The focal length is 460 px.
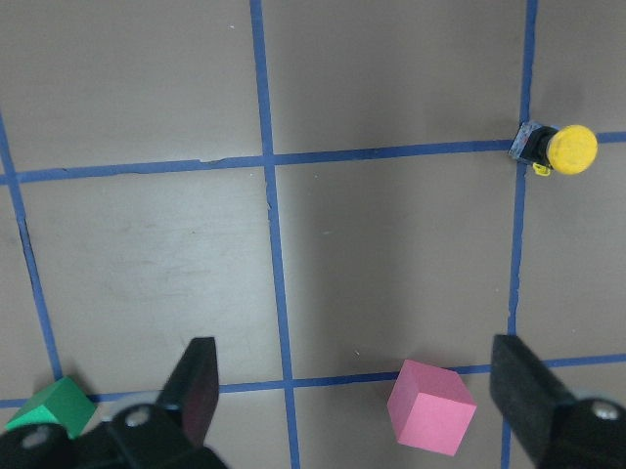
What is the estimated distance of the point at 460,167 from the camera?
1.417ft

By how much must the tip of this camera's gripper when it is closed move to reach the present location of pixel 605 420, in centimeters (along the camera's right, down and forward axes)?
(4.7, 0.0, -6.6)

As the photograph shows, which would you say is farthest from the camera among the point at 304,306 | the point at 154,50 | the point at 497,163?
the point at 304,306

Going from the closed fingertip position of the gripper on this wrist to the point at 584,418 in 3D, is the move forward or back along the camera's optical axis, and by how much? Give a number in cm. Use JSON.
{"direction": "back", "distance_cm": 6.4}

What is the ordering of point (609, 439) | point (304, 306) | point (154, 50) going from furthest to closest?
point (304, 306), point (154, 50), point (609, 439)

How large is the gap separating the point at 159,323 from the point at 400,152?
0.293 meters

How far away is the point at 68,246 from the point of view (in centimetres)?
43.9

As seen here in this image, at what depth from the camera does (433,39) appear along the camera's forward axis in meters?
0.401

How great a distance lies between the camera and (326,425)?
19.71 inches

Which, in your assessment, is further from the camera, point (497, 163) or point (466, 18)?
point (497, 163)

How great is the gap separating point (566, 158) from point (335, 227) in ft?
0.673

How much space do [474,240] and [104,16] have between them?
39.2 centimetres

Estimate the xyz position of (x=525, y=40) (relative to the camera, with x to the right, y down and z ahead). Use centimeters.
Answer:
(18.1, -17.0, 40.4)

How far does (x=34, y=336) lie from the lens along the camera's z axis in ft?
1.515

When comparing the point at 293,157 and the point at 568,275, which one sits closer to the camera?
the point at 293,157

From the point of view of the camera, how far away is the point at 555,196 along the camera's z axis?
0.443m

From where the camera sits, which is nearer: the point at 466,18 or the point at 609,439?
the point at 609,439

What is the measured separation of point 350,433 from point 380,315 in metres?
0.145

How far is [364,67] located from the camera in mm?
406

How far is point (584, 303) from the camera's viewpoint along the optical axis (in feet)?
1.551

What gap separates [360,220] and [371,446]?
0.853ft

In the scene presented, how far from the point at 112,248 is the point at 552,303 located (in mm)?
444

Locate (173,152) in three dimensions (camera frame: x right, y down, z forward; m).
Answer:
(-0.135, -0.073, 0.419)

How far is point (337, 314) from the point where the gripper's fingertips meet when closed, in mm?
311

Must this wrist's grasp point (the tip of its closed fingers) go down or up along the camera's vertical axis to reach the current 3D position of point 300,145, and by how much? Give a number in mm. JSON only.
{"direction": "up", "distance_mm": 119}

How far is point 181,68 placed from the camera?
40.0cm

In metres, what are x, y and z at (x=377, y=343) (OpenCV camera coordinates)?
(0.059, 0.116, 0.477)
